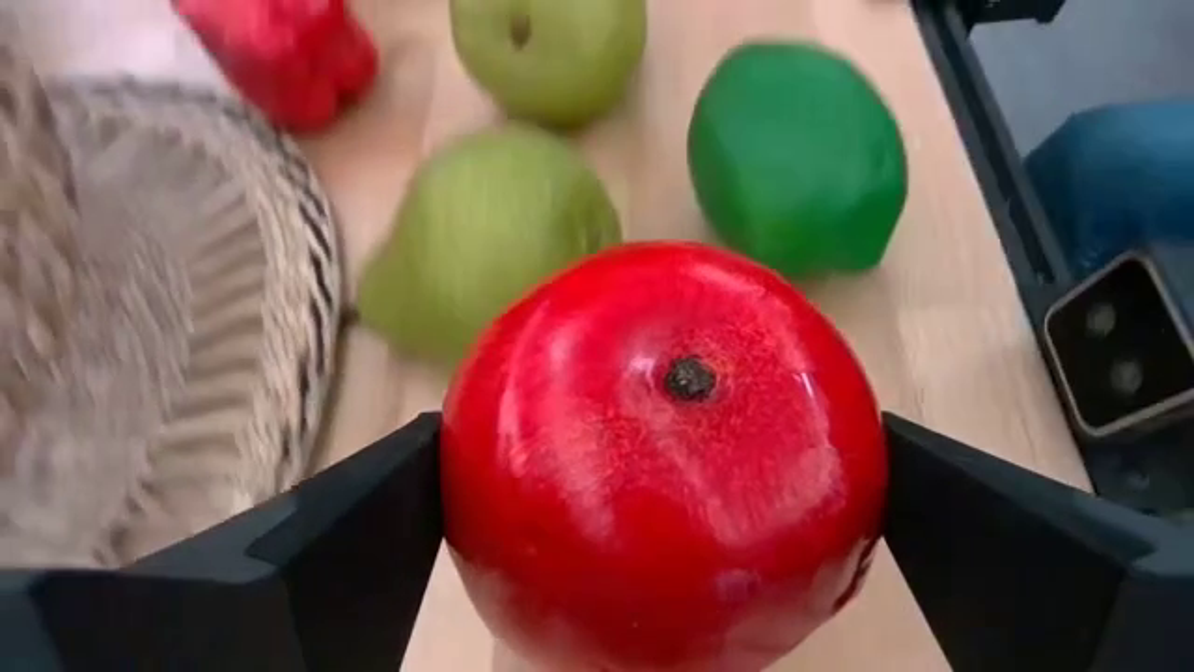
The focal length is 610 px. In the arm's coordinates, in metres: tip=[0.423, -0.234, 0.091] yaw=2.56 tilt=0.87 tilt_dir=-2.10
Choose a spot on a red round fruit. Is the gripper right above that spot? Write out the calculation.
Red round fruit: at (663, 448)
Where the gripper would land: (657, 447)
Gap right in the image ≈ 0.000 m
Gap up in the image ≈ -0.011 m
Image right, in the arm's axes = (cos(yaw), sin(yaw)) = (cos(2.56), sin(2.56)) = (-0.836, 0.549)
Image up, in the arm's axes = (-sin(yaw), cos(yaw)) = (-0.549, -0.836)
Move = gap right × image right + gap up × image up = 0.000 × (-0.836, 0.549) + (-0.011) × (-0.549, -0.836) = (0.006, 0.009) m
Goal = tip + move = (0.423, -0.234) + (0.006, 0.009) = (0.429, -0.225) m
Length of the move = √(0.006² + 0.009²) = 0.011 m
Lined up (within 0.02 m)? 0.011 < 0.02, so yes
